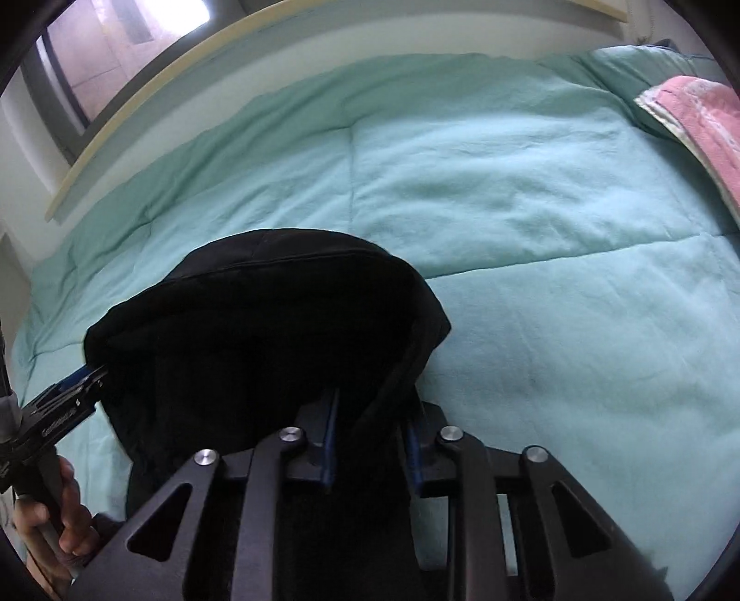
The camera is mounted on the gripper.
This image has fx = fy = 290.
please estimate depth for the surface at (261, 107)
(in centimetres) 31.1 centimetres
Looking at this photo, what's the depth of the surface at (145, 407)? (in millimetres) 147 millimetres
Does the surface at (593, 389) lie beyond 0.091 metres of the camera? yes
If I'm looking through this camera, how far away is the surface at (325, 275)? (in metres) 0.103 metres
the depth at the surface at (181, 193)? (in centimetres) 33.9 centimetres
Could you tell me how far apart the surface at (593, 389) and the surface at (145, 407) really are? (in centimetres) 29.4 centimetres
